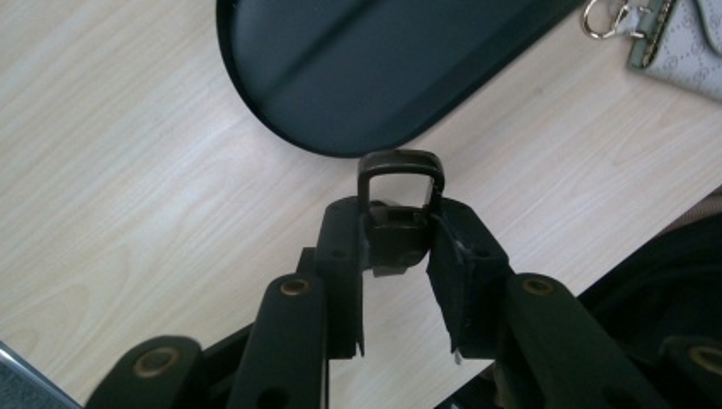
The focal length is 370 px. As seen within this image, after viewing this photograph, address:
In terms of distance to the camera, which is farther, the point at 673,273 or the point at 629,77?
the point at 673,273

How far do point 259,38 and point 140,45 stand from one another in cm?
7.5

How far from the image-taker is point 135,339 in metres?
0.268

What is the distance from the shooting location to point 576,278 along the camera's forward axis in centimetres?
28.9

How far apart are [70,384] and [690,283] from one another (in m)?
0.519

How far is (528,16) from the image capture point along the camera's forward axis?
0.245 m

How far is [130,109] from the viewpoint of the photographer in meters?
0.238

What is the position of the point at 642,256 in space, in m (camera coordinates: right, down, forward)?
(0.266, 0.049, 0.346)

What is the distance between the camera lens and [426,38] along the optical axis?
244 mm

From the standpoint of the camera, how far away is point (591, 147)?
10.61 inches

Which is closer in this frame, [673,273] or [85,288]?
[85,288]

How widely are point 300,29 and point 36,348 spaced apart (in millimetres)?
290

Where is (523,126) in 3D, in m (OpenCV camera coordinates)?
(0.115, -0.055, 0.262)

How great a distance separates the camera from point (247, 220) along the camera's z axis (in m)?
0.258

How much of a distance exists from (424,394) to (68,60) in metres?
0.345

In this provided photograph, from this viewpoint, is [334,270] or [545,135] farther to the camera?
[545,135]

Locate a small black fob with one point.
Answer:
[401, 200]

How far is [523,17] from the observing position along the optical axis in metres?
0.245
